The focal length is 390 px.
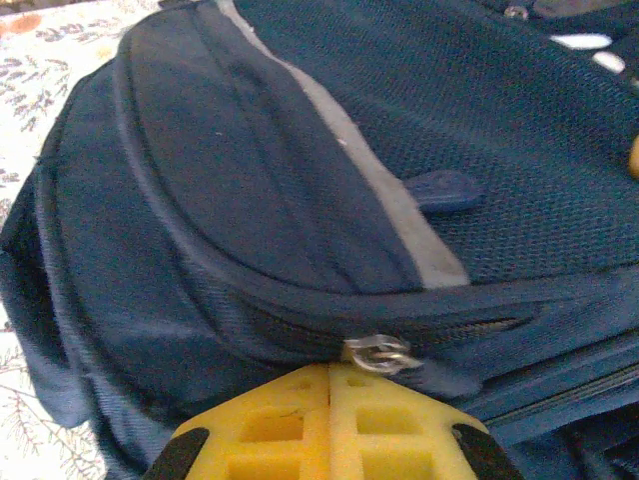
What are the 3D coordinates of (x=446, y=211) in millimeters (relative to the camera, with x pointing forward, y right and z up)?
(94, 30, 7)

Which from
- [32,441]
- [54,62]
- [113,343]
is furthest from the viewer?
[54,62]

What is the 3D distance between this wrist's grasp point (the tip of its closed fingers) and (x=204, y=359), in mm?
32

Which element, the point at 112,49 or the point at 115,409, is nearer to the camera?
the point at 115,409

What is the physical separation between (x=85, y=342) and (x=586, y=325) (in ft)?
0.413

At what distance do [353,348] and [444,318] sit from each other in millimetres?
20

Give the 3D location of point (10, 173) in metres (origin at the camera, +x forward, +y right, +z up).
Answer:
(0.301, -0.244, 0.052)

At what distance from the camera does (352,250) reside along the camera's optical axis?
3.36 inches

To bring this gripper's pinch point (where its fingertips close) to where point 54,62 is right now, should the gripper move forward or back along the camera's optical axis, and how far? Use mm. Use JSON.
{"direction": "forward", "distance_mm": 263}

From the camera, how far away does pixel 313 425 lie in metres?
0.065

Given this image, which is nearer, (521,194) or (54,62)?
(521,194)

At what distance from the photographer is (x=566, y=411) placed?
4.05 inches

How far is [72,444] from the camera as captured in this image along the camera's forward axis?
213 mm

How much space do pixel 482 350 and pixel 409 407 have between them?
0.027 m

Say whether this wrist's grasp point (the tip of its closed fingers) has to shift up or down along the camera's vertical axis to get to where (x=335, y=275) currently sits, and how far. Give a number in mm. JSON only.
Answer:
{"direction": "up", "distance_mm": 27}

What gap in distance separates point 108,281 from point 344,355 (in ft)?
0.229

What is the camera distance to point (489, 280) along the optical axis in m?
0.083

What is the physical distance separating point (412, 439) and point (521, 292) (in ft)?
0.131

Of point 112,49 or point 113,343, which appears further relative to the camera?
point 112,49

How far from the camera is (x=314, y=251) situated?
0.086 m

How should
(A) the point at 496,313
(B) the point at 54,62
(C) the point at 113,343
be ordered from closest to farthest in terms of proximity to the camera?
(A) the point at 496,313
(C) the point at 113,343
(B) the point at 54,62

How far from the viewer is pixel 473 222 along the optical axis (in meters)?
0.093

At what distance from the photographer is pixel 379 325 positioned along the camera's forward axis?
80mm

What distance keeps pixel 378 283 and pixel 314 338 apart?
0.060 ft

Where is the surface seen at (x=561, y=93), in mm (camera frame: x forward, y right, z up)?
(127, 79, 48)

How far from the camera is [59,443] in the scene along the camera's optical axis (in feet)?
0.701

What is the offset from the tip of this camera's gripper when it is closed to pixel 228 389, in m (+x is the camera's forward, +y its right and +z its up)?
(0.003, -0.026, -0.003)
